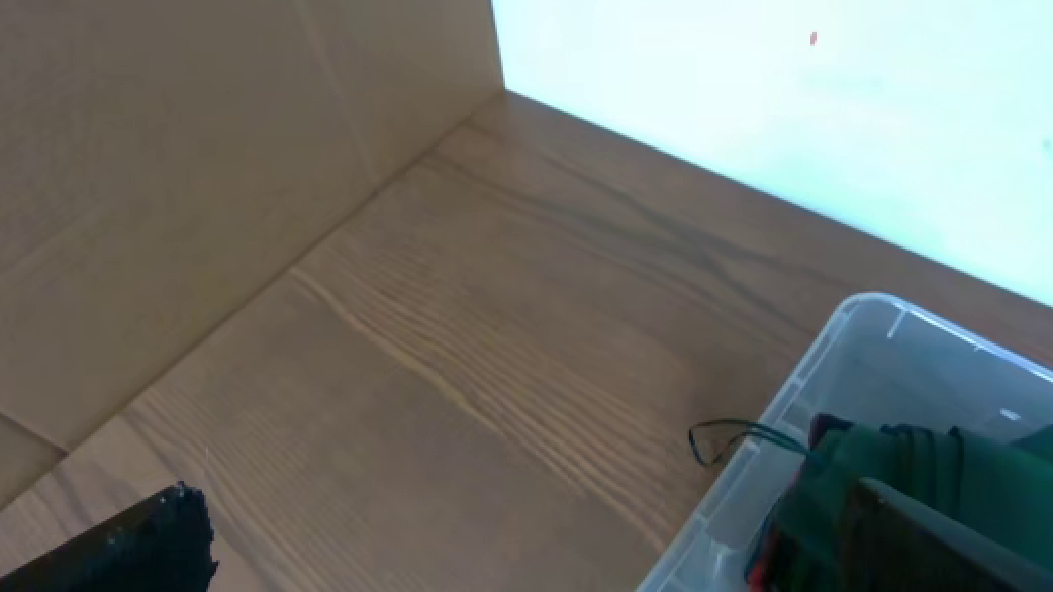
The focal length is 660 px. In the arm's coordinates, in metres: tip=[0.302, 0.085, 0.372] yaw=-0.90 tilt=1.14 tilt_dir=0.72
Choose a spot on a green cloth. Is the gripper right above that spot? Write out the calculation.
Green cloth: at (1051, 457)
Where the gripper would land: below the picture
Error right in the picture ≈ 0.252 m
Error up in the picture ≈ 0.107 m
Picture right, in the arm's axes = (cos(yaw), sin(yaw)) = (cos(-0.90), sin(-0.90)) = (0.622, -0.783)
Picture up, in the arm's axes = (-sin(yaw), cos(yaw)) = (0.783, 0.622)
Move = error right × picture right + error up × picture up = 0.252 × (0.622, -0.783) + 0.107 × (0.783, 0.622) = (0.241, -0.131) m
New position = tip + move = (0.302, 0.085) + (0.241, -0.131) = (0.543, -0.046) m
Length of the move = √(0.241² + (-0.131)²) = 0.274 m
Lined up (within 0.02 m)? 0.274 ≥ 0.02, so no
